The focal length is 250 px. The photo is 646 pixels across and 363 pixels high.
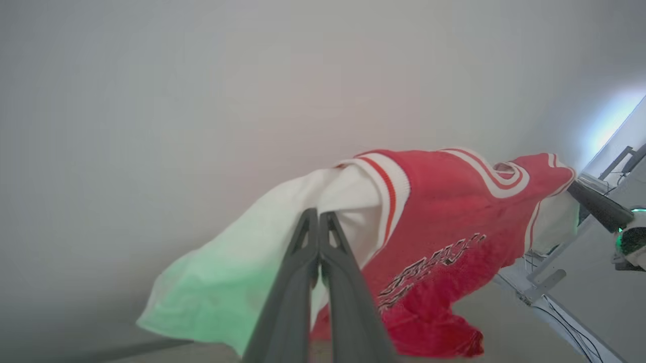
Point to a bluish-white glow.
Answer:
[612, 118]

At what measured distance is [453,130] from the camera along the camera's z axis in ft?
1.365

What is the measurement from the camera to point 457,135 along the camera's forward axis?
42.9cm

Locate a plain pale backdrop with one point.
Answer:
(202,101)
